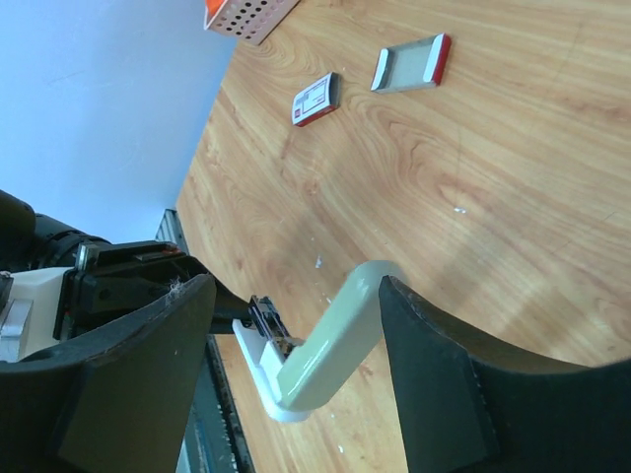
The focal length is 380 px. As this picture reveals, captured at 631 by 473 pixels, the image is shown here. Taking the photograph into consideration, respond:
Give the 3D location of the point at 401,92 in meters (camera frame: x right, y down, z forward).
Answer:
(0.078, -0.124, 0.334)

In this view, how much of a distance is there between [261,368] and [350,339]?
0.09 metres

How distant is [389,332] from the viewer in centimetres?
13.1

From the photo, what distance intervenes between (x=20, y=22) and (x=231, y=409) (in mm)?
654

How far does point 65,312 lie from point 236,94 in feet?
1.60

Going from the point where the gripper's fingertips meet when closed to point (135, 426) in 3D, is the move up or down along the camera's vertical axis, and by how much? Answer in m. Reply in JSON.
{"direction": "down", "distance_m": 0.023}

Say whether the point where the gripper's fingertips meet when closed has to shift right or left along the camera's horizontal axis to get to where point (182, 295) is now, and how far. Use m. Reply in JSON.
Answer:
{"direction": "left", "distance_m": 0.033}

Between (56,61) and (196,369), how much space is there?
709 mm

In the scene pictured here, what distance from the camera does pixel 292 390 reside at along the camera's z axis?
0.659 ft

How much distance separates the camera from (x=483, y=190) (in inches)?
10.10

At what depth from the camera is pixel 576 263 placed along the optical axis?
0.676 feet

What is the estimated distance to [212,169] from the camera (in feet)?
2.21

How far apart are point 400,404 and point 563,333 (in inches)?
5.57

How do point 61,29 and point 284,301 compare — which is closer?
point 284,301

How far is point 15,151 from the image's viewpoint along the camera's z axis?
0.68 metres

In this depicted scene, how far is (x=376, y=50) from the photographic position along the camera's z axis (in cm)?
37.0

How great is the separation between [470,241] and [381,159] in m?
0.12

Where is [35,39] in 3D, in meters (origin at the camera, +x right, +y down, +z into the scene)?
(-0.436, -0.306, 0.598)

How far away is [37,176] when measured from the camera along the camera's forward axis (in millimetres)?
714

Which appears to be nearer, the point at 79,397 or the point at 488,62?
the point at 79,397

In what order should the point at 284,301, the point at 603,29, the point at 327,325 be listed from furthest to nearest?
the point at 284,301, the point at 603,29, the point at 327,325

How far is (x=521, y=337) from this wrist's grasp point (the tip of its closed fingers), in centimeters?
15.3

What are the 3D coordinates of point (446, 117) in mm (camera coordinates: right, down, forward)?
(102, -89, 291)

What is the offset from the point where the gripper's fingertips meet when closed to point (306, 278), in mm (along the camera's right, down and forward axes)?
(0, 26, 251)

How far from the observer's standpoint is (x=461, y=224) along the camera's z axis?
0.870 feet

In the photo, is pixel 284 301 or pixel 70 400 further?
pixel 284 301

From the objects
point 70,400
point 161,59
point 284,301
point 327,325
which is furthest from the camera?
point 161,59
